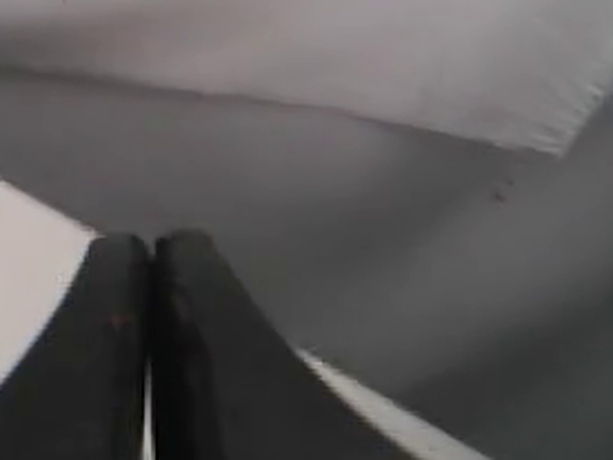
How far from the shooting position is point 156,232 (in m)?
1.12

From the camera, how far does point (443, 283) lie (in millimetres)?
1254

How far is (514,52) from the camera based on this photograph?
1.10 metres

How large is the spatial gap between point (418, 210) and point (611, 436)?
453 mm

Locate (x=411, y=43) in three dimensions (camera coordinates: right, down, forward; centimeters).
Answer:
(10.2, -17.9, 106.5)

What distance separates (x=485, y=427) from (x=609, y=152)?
37.9 centimetres

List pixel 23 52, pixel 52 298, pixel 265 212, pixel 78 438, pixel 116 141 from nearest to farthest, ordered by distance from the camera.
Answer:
pixel 78 438 → pixel 52 298 → pixel 23 52 → pixel 116 141 → pixel 265 212

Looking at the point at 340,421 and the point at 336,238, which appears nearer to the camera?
the point at 340,421

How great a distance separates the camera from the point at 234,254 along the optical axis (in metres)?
1.16

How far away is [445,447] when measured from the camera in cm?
90.2

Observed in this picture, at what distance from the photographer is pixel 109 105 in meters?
1.01

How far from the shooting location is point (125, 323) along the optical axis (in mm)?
96

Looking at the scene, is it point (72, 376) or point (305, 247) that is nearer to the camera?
point (72, 376)

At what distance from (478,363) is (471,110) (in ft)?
1.11

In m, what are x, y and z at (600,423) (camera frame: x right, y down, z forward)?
(0.345, 0.224, 1.444)

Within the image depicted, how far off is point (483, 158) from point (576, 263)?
19.2cm

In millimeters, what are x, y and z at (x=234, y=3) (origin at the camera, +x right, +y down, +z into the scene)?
(-63, -205, 986)

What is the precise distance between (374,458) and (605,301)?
1.30 meters

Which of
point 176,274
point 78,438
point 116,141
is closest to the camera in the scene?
point 78,438

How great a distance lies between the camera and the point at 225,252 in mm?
1144

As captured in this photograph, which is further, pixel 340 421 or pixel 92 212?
pixel 92 212

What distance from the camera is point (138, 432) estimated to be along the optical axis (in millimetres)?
84

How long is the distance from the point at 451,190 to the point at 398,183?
2.34 inches
